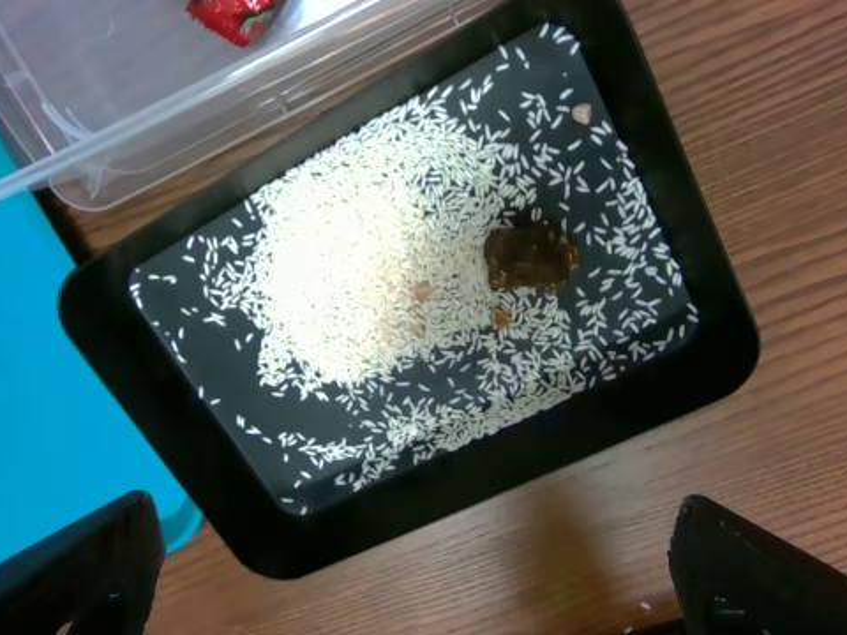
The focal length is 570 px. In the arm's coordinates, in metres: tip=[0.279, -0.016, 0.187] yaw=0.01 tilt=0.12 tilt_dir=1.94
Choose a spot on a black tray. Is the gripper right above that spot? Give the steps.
Black tray: at (283, 544)
Going straight down, the gripper lands at: (432, 262)
Error right in the picture ≈ -0.081 m
Error up in the picture ≈ -0.157 m
Picture right, in the arm's axes = (cos(yaw), sin(yaw)) = (cos(0.01), sin(0.01)) = (1.000, 0.010)
Picture up, in the arm's axes = (-sin(yaw), cos(yaw)) = (-0.010, 1.000)
Move = error right * picture right + error up * picture up = -0.081 * (1.000, 0.010) + (-0.157) * (-0.010, 1.000) = (-0.079, -0.158) m
Target = tip + move = (0.279, -0.016) + (-0.079, -0.158) = (0.200, -0.174) m
Distance to move = sqrt((-0.079)^2 + (-0.158)^2) = 0.177 m
Lined up (within 0.02 m)? 0.177 >= 0.02, so no
